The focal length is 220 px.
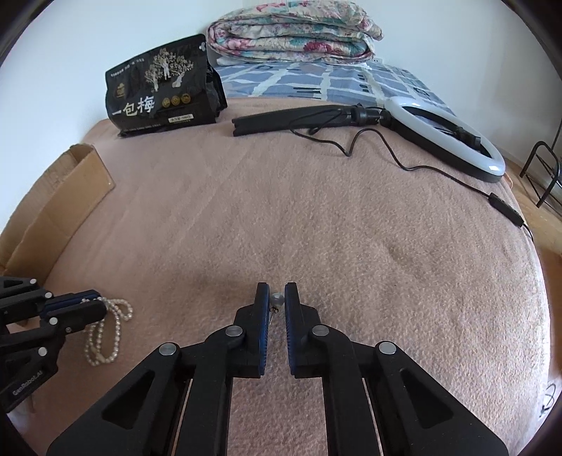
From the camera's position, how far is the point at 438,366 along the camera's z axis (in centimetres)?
9.0

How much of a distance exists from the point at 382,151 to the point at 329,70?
596mm

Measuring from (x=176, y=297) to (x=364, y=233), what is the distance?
0.478 ft

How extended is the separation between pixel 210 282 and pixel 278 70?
699 millimetres

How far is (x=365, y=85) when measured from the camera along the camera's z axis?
0.467 meters

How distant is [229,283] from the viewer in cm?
13.9

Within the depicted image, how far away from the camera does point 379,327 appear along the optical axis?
0.113 m

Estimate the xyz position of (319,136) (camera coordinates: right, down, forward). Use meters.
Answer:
(0.054, -0.122, 0.249)

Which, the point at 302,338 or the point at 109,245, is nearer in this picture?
the point at 302,338

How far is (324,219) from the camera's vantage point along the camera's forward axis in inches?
6.59

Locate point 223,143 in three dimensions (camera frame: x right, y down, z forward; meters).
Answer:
(-0.067, -0.114, 0.252)

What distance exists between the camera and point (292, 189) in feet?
0.622

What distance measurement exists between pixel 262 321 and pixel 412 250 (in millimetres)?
128

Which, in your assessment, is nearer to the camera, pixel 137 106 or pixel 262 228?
pixel 262 228

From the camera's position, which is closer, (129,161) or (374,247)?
(374,247)

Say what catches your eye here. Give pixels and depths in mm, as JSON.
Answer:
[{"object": "pearl earring", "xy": [276, 299], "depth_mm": 129}]

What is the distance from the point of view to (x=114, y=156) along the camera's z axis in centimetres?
28.0

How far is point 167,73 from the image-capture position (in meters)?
0.235
